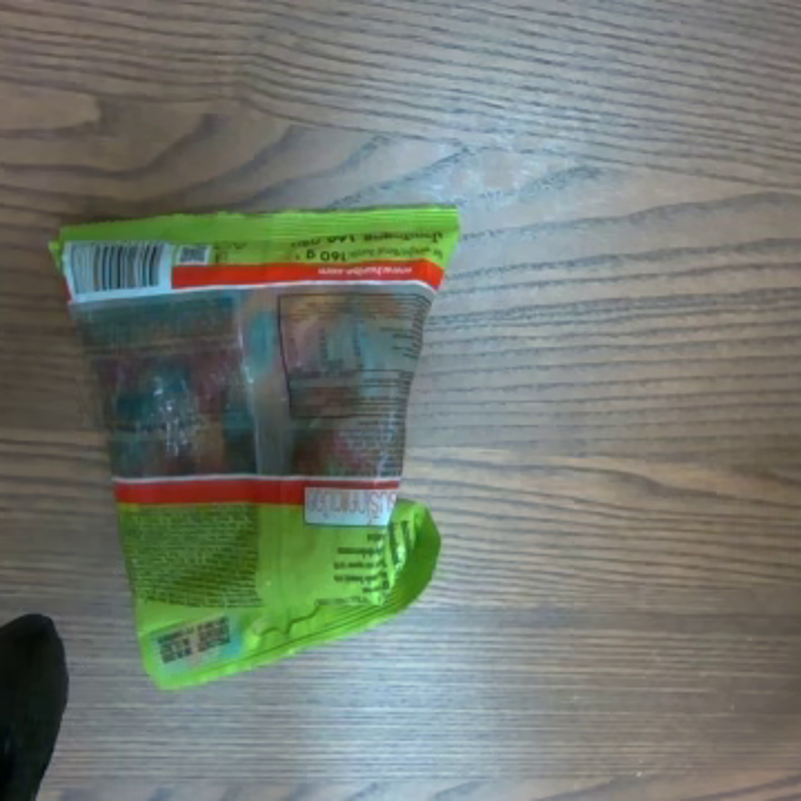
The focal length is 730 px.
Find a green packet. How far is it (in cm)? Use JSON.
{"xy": [265, 423], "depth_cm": 24.8}
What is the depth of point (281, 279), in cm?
24.3
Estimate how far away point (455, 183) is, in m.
0.280
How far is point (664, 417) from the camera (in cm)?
31.6
